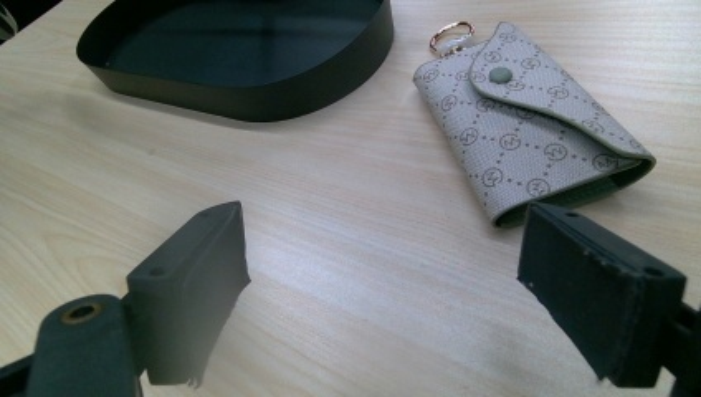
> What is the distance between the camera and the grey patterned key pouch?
15cm, roughly.
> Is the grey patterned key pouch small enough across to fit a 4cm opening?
No
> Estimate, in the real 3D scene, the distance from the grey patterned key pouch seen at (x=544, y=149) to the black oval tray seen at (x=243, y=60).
Approximately 23cm.
